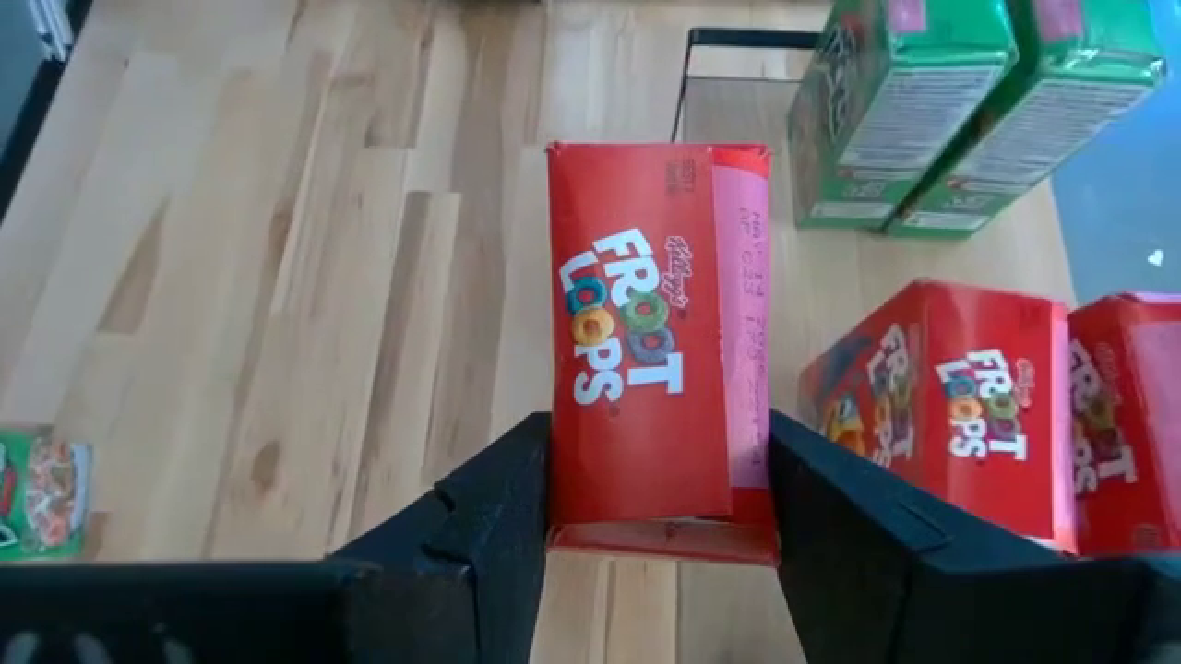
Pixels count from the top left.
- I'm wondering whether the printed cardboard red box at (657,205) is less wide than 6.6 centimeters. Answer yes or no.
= yes
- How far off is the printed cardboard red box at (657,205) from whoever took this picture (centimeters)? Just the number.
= 10.2
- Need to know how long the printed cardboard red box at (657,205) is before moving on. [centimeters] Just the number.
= 6.9
